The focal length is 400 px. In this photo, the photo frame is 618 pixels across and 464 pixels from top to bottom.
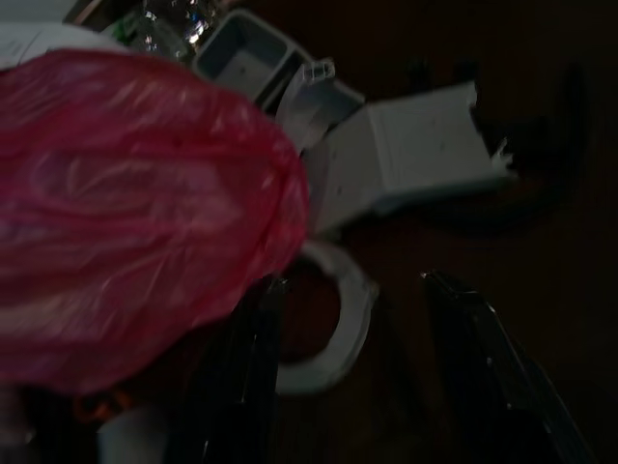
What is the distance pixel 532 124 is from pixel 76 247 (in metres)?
0.172

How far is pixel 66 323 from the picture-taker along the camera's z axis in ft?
0.447

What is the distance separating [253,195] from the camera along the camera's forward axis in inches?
6.04

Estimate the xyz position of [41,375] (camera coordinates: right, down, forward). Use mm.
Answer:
(-103, 55, 149)

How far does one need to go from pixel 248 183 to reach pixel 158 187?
33 millimetres

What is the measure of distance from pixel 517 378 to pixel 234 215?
0.112m

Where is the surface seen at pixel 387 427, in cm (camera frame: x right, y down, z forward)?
(2.5, 6.6, 13.2)

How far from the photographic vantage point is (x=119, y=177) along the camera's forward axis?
138 mm

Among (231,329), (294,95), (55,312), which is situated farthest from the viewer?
(294,95)

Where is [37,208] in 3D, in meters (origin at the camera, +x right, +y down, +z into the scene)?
(-0.089, -0.007, 0.126)

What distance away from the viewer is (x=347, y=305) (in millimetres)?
143

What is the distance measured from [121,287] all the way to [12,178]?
0.049 metres

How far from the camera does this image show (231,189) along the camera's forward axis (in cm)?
15.1

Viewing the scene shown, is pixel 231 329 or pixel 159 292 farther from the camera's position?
pixel 159 292

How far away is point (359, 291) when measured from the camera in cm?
14.3

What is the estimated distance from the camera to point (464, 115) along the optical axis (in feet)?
0.511

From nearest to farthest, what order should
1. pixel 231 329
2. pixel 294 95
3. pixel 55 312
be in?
pixel 231 329, pixel 55 312, pixel 294 95

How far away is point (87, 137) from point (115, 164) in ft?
0.041

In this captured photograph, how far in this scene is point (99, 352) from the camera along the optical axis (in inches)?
5.88

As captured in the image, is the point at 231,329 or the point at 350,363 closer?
the point at 231,329

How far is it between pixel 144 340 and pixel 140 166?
0.067 m

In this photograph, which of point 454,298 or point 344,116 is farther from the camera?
point 344,116

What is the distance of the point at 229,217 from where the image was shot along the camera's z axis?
0.495 feet
